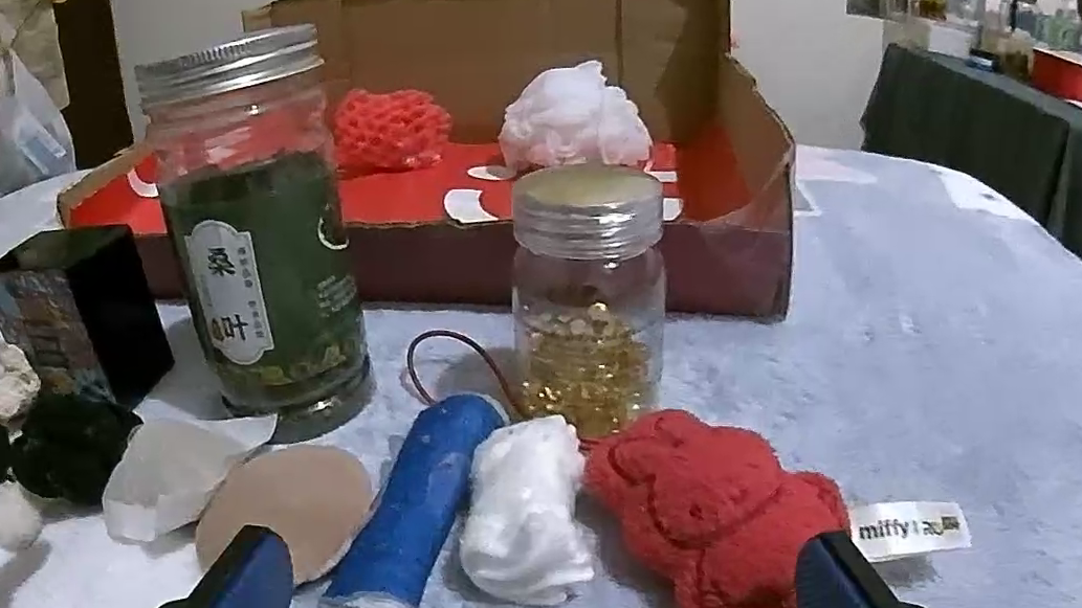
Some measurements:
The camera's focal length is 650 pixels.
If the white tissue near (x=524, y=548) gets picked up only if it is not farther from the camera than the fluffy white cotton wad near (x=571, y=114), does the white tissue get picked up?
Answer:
yes
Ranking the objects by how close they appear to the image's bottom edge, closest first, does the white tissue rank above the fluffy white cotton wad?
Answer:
yes
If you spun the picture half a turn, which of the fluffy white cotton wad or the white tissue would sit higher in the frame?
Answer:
the white tissue
